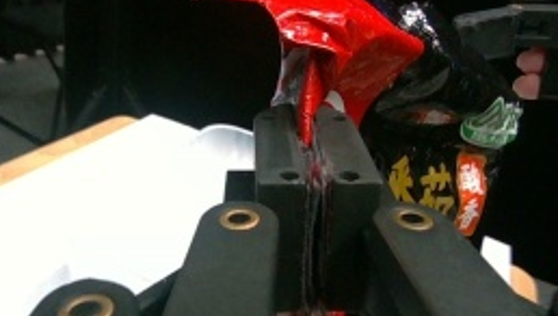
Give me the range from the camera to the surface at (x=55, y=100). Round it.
214 cm
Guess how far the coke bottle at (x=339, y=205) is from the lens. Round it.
coke bottle not visible
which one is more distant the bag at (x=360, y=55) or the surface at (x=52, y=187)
the surface at (x=52, y=187)
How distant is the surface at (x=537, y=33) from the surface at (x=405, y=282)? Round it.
23 cm
